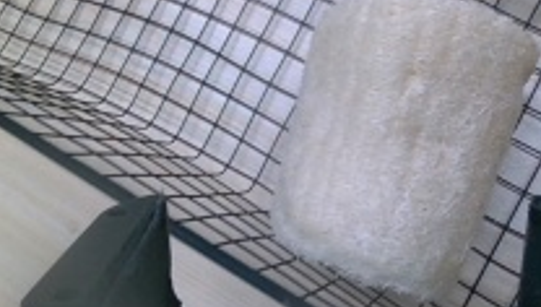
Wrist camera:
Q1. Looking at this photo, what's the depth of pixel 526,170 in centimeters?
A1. 18.9 cm

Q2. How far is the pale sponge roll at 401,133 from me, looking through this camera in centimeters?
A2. 14.3 cm

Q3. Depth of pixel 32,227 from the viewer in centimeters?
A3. 25.6 cm

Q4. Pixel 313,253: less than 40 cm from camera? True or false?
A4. True

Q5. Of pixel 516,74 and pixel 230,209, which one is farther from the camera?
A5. Pixel 230,209

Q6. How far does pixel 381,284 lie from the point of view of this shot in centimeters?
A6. 14.5 cm

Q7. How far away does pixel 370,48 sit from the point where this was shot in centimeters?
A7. 14.6 cm

